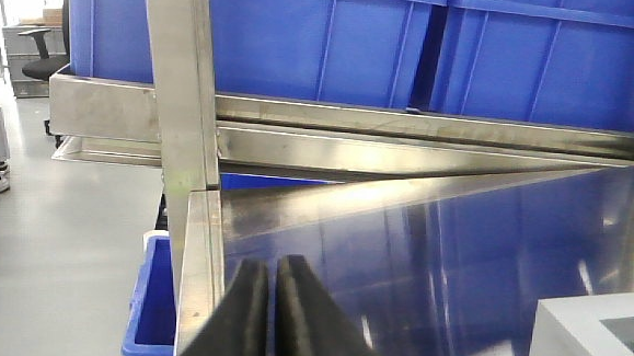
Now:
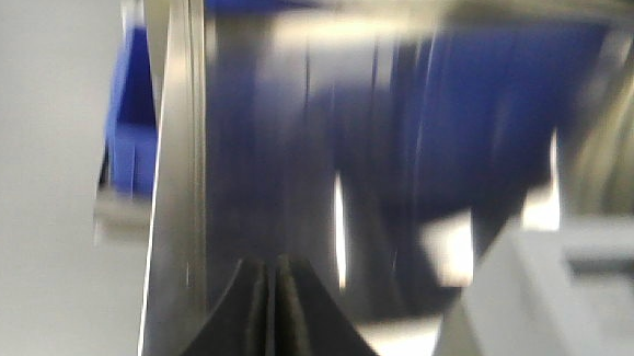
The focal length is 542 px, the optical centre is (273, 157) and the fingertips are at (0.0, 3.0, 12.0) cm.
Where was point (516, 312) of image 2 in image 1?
out of view
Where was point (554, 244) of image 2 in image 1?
[590, 314]
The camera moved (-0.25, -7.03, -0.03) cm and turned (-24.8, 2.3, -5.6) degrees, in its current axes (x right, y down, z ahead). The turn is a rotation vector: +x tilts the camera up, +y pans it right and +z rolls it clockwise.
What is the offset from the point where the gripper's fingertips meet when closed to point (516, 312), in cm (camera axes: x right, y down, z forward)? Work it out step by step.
Same point in image 1: out of view, so can't triangulate
Estimated depth ~ 28.3 cm
Right of the camera ~ 12.5 cm
Down from the camera ~ 8.0 cm
From the fingertips = (right, down, depth) - fingertips = (12.5, 8.0, 28.3) - (0.0, 3.0, 12.0) = (12.5, 5.0, 16.3) cm
Between the fingers? no
